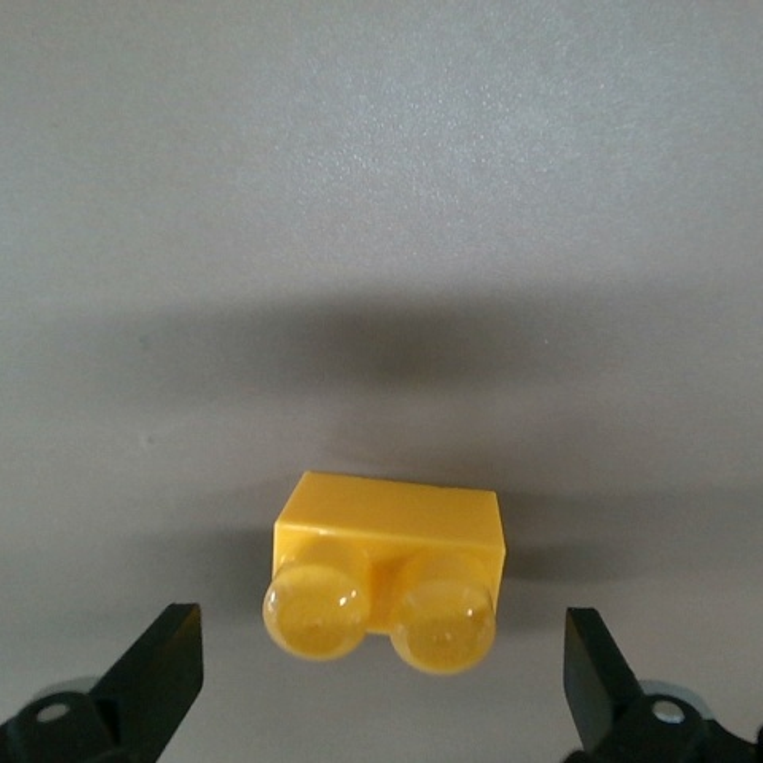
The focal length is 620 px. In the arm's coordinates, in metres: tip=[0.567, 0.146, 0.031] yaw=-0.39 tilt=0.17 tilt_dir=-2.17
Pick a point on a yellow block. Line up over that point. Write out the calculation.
Yellow block: pixel (399, 560)
Spot straight below the gripper: (385, 621)
Error right in the picture ~ 0.004 m
Error up in the picture ~ 0.016 m
Picture right, in the arm's axes = (cos(yaw), sin(yaw)) = (cos(-0.39), sin(-0.39)) = (0.925, -0.380)
Picture up, in the arm's axes = (-sin(yaw), cos(yaw)) = (0.380, 0.925)
Move = error right * picture right + error up * picture up = 0.004 * (0.925, -0.380) + 0.016 * (0.380, 0.925) = (0.010, 0.013) m
New position = tip + move = (0.567, 0.146) + (0.010, 0.013) = (0.577, 0.159) m
Length of the move = sqrt(0.010**2 + 0.013**2) = 0.016 m
Lined up before moving (within 0.02 m)? 0.016 < 0.02, so yes
